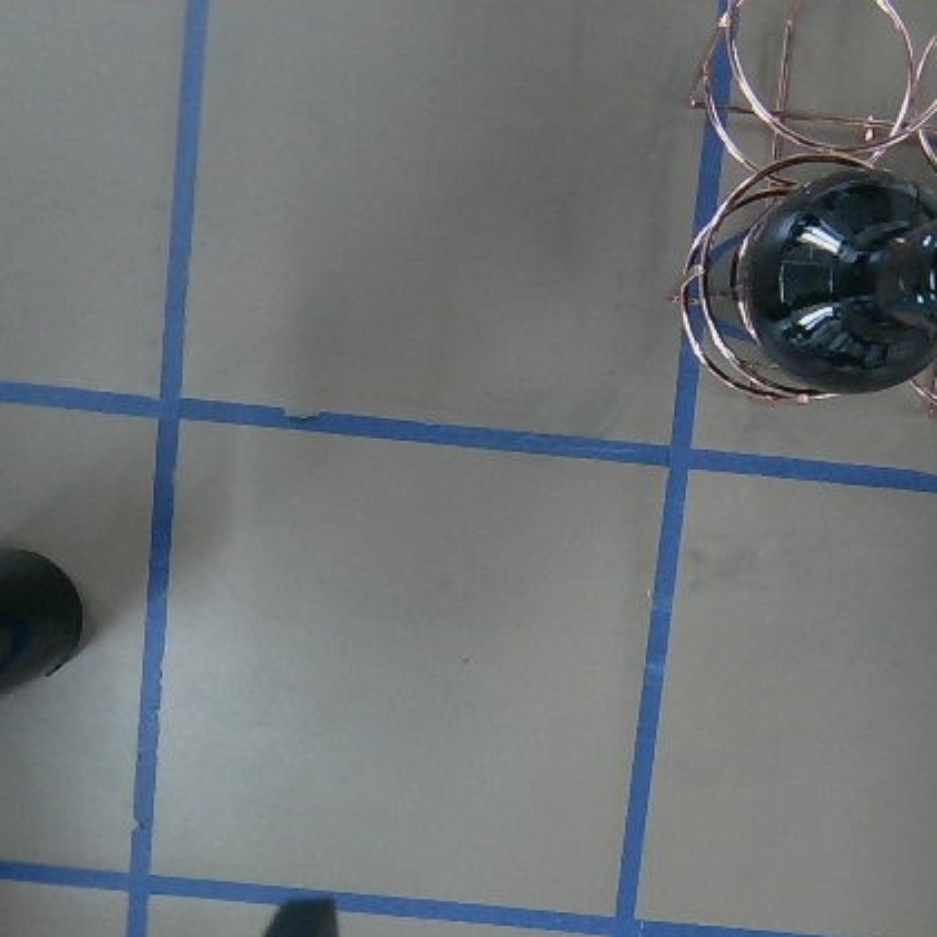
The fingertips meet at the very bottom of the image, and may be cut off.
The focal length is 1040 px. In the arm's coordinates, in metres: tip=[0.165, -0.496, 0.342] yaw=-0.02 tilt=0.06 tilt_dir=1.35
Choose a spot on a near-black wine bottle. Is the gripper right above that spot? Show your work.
Near-black wine bottle: pixel (860, 272)
Where the gripper would land: (588, 615)
Gap right in the image ≈ 0.073 m
Gap up in the image ≈ 0.122 m
Image right, in the arm's axes = (cos(yaw), sin(yaw)) = (cos(-0.02), sin(-0.02)) = (1.000, -0.020)
Image up, in the arm's axes = (-sin(yaw), cos(yaw)) = (0.020, 1.000)
Move = gap right · image right + gap up · image up = 0.073 · (1.000, -0.020) + 0.122 · (0.020, 1.000) = (0.075, 0.121) m
Goal = tip + move = (0.165, -0.496) + (0.075, 0.121) = (0.240, -0.375) m
Distance to move = √(0.075² + 0.121²) = 0.142 m
Lined up (within 0.02 m)? 0.142 ≥ 0.02, so no
